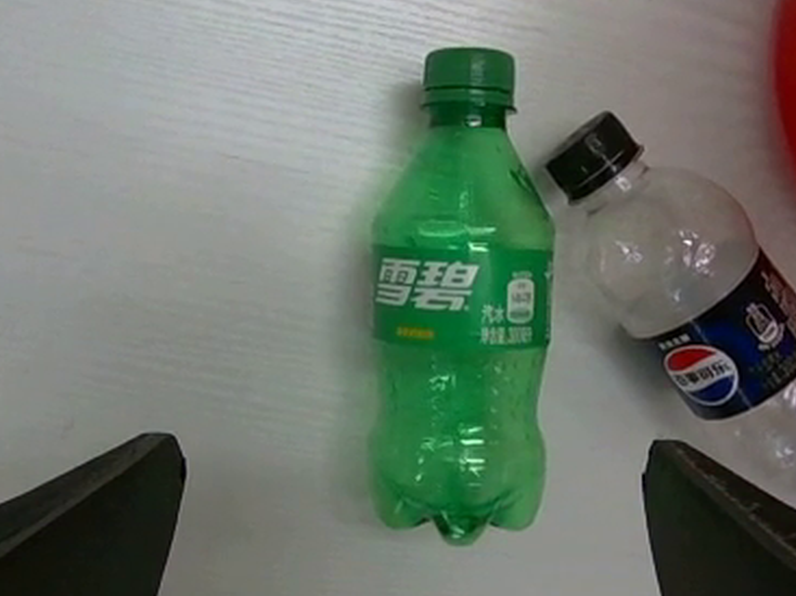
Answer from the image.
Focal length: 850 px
What distance separates the green label near (482, 298) from the camera? Answer: around 26.0 centimetres
Is the dark label near (751, 343) leftwards compared to the claw? Answer: no
How far forward, along the gripper's axis, is the dark label near (751, 343) from the tips of the jaws? Answer: around 10.6 centimetres
Would you say the green label near (482, 298) is left or right of the gripper? Answer: right
